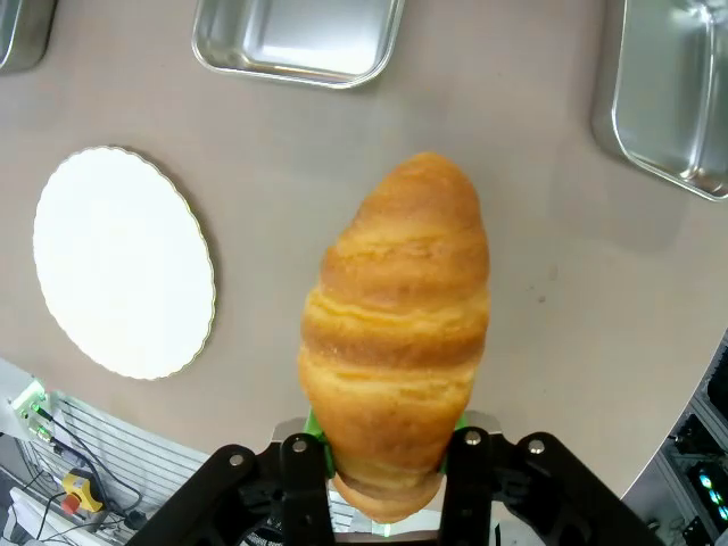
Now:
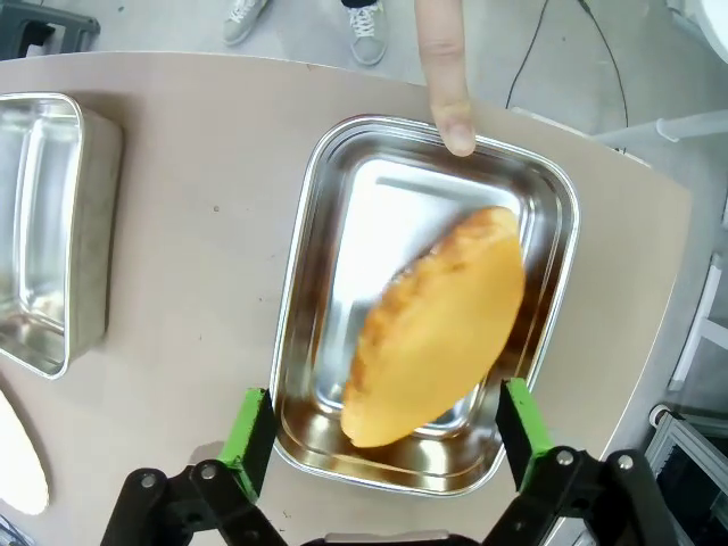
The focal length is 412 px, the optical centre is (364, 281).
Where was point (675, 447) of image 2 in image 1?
[725, 351]
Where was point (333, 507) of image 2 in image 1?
[604, 254]
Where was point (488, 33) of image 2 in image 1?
out of view
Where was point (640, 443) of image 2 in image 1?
hidden
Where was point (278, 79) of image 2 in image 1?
out of view
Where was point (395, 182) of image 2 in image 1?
out of view
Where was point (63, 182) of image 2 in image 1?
out of view
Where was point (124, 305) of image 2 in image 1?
[415, 42]
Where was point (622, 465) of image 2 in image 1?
on the gripper
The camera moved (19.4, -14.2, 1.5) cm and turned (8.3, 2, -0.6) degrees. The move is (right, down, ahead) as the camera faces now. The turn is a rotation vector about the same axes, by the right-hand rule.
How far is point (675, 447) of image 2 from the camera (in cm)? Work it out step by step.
In image 1: (725, 351)
Lens distortion: too large to triangulate
Estimated depth ~ 99.6 cm
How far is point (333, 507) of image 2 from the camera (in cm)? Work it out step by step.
In image 1: (604, 254)
Lens distortion: too large to triangulate
Estimated depth ~ 26.6 cm
